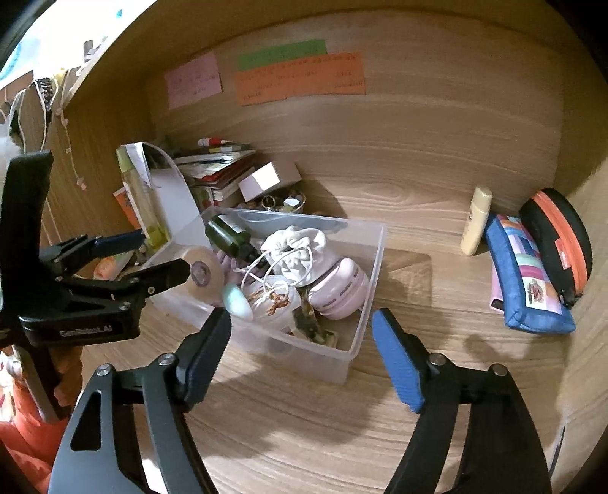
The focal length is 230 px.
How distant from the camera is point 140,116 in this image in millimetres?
352

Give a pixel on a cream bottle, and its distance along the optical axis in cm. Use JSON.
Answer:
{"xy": [474, 220], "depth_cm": 24.6}

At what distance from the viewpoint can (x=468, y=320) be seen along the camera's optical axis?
0.204 metres

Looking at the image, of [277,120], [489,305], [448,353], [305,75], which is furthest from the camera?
[277,120]

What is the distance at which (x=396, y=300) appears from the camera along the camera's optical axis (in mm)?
247

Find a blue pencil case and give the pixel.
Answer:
(524, 288)

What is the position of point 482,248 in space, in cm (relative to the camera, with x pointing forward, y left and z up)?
(28.3, -27.8, 0.6)

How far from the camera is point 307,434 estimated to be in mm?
149

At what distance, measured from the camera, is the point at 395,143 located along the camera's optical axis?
0.278m

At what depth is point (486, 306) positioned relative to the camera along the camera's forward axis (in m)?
0.210

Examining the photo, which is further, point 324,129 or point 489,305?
point 324,129

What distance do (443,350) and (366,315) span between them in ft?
0.369

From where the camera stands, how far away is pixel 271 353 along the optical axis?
196mm

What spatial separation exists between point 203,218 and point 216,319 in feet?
0.818

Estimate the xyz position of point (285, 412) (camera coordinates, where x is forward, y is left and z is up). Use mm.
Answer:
(167, 14, -138)

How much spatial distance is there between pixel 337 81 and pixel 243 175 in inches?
7.97

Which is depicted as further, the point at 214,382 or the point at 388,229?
the point at 388,229

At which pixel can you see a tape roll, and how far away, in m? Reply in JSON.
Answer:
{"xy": [201, 269], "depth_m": 0.227}

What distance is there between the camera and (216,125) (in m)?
0.353

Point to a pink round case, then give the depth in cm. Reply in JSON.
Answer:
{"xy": [342, 292], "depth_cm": 20.5}

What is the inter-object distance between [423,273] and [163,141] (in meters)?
0.539
